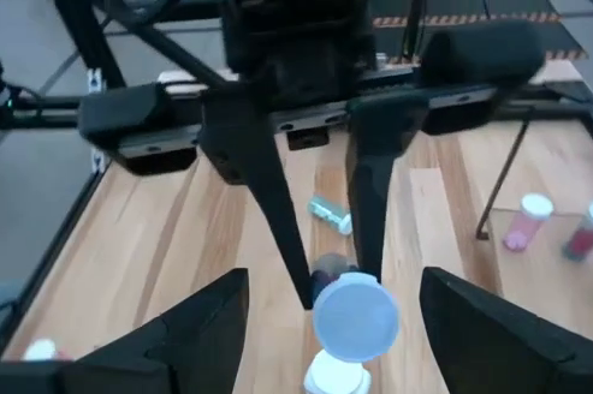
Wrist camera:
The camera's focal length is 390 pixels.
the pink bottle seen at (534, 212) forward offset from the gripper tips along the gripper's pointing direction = 24 cm
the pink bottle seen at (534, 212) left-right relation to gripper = right
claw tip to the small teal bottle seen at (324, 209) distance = 38 cm
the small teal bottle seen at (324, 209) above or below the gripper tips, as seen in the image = above
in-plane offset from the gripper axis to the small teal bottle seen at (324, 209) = right by 1 cm, down by 11 cm
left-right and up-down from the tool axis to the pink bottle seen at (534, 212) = right by 20 cm, down by 6 cm
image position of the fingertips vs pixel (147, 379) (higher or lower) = higher
